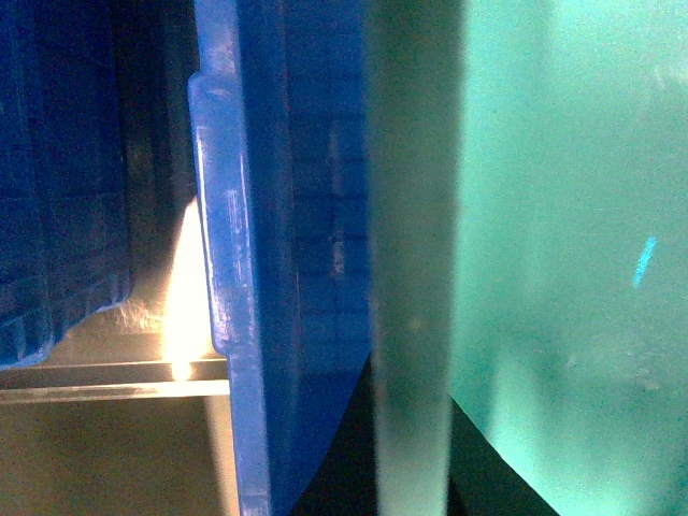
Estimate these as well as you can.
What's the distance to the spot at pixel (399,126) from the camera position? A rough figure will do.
4 cm
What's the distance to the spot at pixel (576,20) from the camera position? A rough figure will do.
13 cm
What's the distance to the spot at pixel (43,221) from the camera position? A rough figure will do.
32 cm
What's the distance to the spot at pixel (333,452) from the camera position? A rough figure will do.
7 cm
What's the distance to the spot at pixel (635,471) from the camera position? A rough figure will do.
15 cm
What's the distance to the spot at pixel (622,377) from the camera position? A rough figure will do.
15 cm
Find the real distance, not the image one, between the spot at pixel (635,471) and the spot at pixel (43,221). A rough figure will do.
38 cm
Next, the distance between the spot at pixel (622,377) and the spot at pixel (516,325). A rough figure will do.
4 cm
